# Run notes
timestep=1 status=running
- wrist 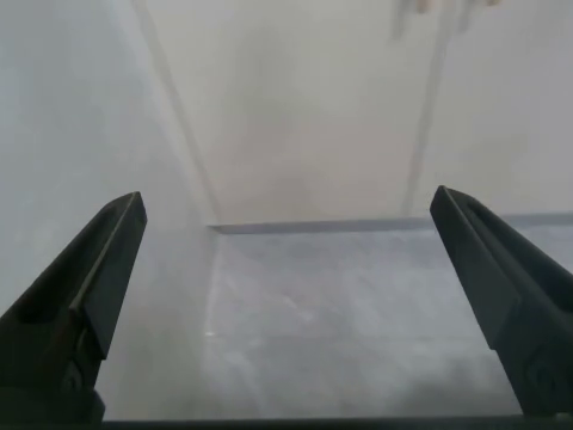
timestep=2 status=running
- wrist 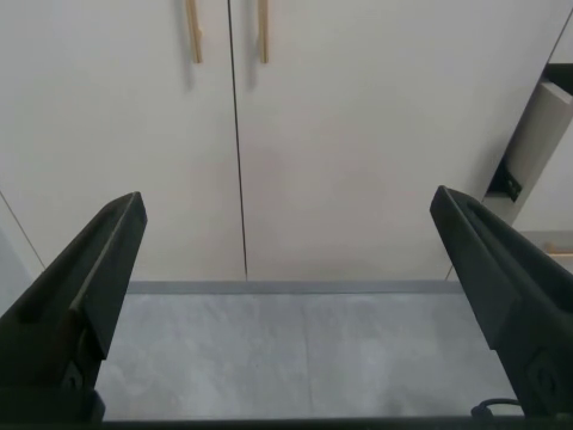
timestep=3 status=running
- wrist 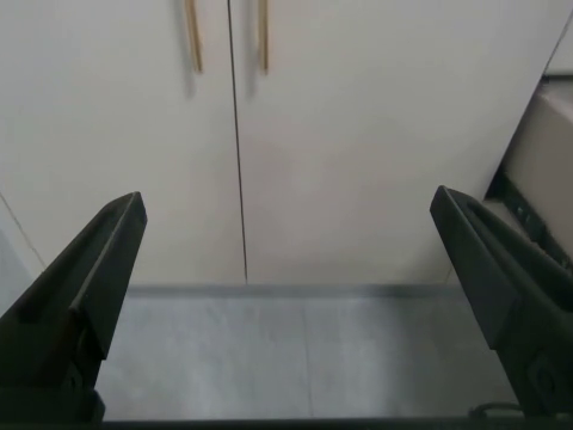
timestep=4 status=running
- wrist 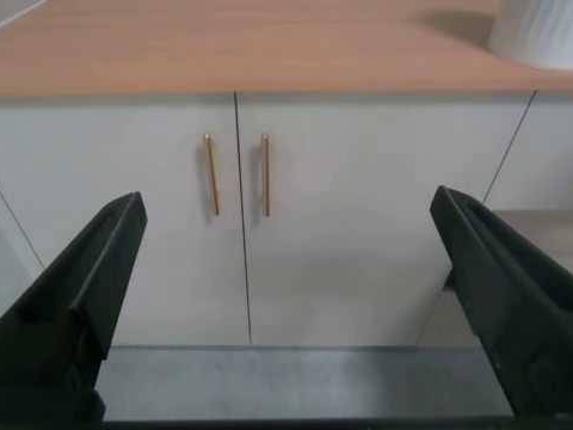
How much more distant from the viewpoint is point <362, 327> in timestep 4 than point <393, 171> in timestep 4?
29.0 centimeters
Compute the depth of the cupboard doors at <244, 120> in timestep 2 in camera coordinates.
53.9 centimeters
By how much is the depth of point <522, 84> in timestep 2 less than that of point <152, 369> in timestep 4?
44.2 centimeters
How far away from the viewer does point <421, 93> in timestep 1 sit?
59.5 centimeters
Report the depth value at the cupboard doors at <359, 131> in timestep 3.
55.9 centimeters
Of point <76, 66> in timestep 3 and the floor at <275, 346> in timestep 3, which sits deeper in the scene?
the floor at <275, 346> in timestep 3
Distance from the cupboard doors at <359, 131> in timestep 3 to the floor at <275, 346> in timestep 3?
46.6 centimeters
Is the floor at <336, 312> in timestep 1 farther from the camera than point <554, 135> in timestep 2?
yes
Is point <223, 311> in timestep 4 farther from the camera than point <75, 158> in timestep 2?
yes
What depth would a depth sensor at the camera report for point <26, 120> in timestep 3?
51.5 centimeters
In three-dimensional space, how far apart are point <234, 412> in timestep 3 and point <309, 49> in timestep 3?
61.9 centimeters
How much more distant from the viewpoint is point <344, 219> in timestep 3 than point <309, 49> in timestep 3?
18.5 centimeters
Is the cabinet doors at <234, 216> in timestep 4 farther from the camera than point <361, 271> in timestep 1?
no
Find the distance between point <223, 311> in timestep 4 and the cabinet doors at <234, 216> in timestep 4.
27.9 centimeters
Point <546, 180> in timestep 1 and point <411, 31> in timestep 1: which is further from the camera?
point <546, 180> in timestep 1
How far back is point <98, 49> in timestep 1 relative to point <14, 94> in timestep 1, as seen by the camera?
13.0 centimeters
